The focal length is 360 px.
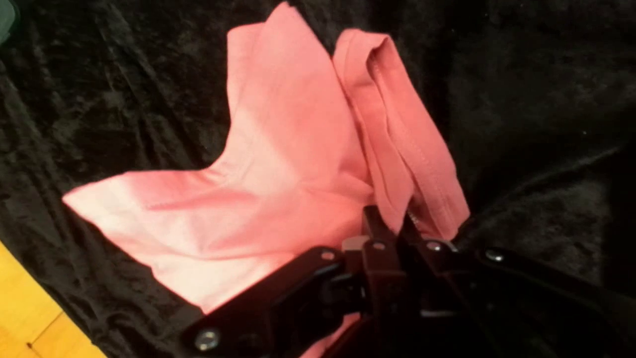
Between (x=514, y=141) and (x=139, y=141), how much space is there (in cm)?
22.0

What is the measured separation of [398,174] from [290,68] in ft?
0.26

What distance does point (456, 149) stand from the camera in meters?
0.20

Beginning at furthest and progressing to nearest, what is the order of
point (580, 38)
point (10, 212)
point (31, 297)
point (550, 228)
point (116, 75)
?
1. point (31, 297)
2. point (10, 212)
3. point (116, 75)
4. point (550, 228)
5. point (580, 38)

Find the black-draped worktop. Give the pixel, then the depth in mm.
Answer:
[527, 104], 186 mm

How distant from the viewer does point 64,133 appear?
0.24 metres

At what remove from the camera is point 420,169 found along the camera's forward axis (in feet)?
0.56

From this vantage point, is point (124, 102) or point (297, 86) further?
point (124, 102)

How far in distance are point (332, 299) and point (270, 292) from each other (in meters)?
0.03

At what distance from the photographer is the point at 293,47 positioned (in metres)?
0.19

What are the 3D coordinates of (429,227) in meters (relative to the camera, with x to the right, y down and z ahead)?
(0.053, 0.023, 0.177)

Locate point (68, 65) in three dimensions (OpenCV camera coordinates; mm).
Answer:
(-157, -72, 228)

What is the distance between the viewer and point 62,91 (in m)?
0.23

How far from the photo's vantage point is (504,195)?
0.20 m

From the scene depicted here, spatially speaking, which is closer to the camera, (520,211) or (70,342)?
(520,211)

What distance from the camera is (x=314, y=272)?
0.11m

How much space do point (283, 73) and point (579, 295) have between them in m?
0.16

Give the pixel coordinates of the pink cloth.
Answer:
(282, 144)

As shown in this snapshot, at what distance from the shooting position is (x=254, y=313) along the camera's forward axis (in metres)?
0.09
